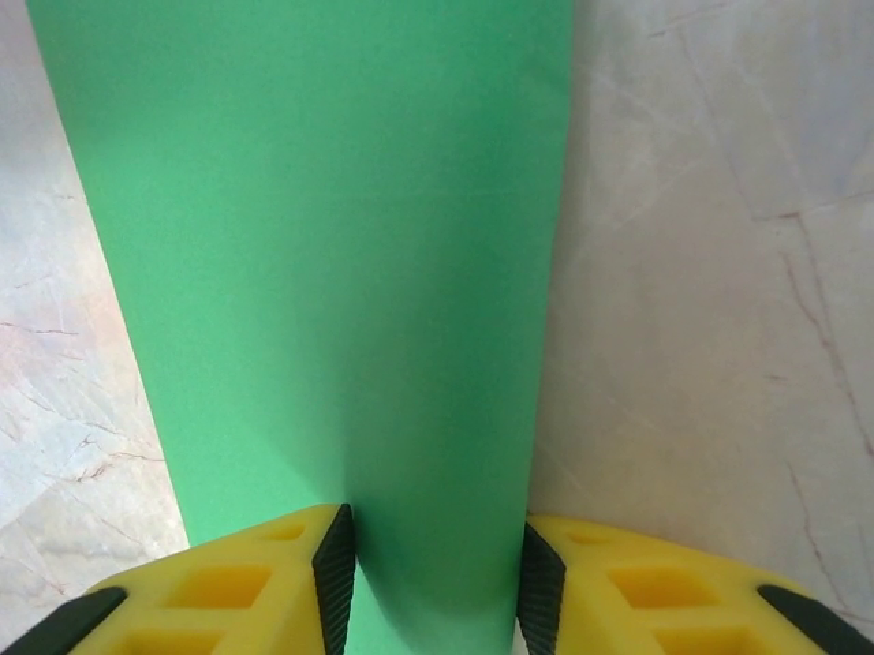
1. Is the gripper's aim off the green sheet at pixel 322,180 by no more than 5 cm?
no
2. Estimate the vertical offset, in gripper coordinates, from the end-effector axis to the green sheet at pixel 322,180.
up by 2.3 in
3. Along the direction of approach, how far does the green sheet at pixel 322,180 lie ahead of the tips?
0.4 in
